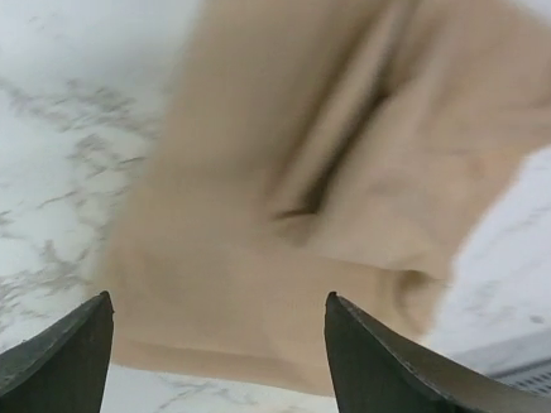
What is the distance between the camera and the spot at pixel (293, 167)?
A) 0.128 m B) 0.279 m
B
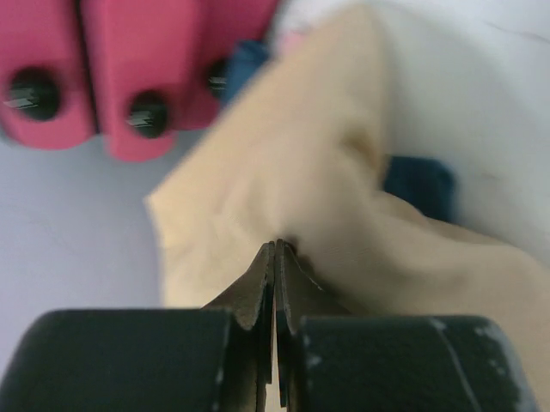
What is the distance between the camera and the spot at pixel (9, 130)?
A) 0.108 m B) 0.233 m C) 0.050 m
B
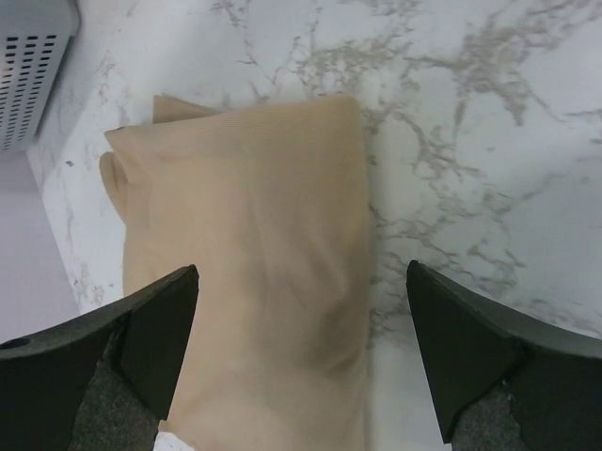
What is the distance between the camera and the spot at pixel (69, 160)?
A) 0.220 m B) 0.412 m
B
